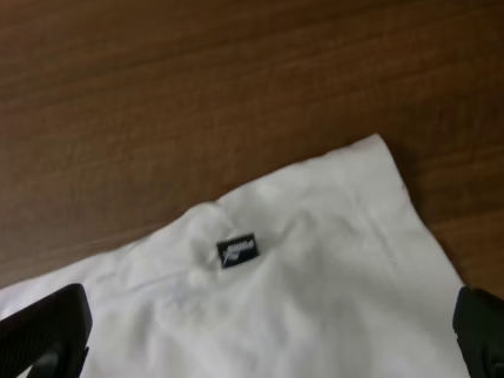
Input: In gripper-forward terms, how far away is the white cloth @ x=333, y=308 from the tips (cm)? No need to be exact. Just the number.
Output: 4
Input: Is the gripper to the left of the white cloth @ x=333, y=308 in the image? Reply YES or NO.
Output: YES
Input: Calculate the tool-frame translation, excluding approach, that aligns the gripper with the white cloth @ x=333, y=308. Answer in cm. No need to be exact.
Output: right: 2, down: 4
